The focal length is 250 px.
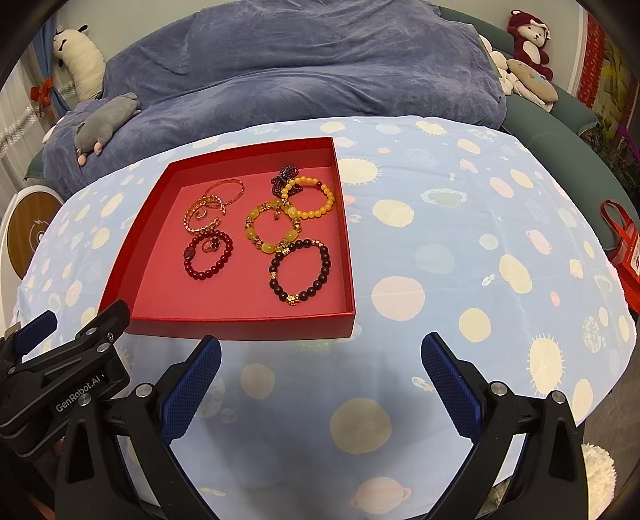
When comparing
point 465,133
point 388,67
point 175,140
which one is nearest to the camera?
point 465,133

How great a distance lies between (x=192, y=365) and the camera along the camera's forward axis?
0.258 ft

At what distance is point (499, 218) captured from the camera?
26.4 centimetres

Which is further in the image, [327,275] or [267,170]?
[267,170]

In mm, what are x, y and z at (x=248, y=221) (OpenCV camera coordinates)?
(-82, -54, 268)

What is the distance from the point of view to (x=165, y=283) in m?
0.24

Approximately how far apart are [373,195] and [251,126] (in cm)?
69.9

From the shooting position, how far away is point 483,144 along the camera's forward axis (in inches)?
14.80

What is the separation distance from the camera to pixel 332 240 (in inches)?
10.00

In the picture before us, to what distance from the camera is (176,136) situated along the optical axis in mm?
719

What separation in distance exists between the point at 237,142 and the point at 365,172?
0.25 meters

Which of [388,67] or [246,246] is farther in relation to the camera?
[388,67]

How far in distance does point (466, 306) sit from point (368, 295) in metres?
0.10

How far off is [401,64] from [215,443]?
1354mm

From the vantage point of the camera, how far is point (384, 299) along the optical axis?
21.6 cm

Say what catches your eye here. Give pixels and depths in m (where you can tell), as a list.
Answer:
- red bag (624, 240)
- dark bead bracelet (300, 270)
- red bead bracelet (208, 256)
- shallow red tray (240, 326): 0.174 m

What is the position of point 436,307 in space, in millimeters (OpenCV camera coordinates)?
(105, 34, 208)

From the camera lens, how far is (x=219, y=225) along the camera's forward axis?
27.9 centimetres
